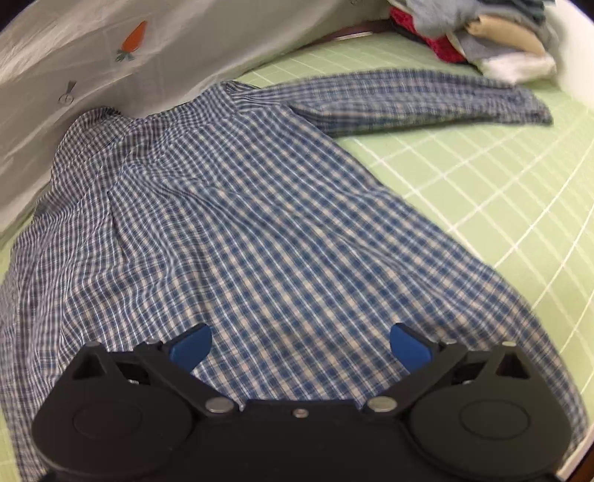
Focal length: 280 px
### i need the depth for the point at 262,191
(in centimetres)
Roughly 23.1 centimetres from the viewpoint.

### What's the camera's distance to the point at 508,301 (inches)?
Looks like 6.0 inches.

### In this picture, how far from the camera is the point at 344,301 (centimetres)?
Estimated at 18.1 centimetres.

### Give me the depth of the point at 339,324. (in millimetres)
About 174 millimetres.

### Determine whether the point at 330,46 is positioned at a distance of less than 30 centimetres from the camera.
no

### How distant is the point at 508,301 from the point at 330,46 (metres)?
Approximately 0.529 metres.

